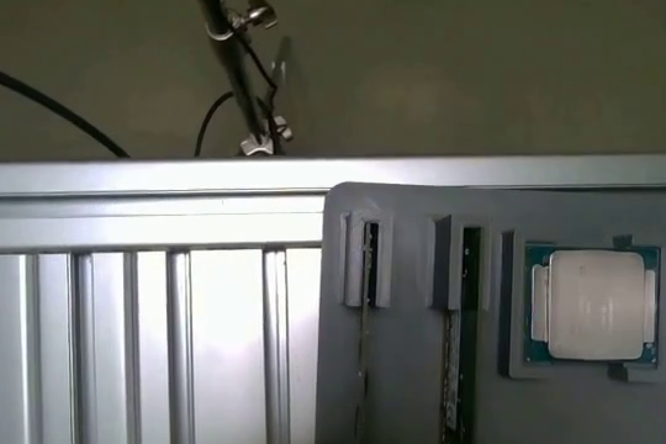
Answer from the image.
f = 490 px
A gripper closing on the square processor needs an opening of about 5 cm.
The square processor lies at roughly 18 cm from the camera.
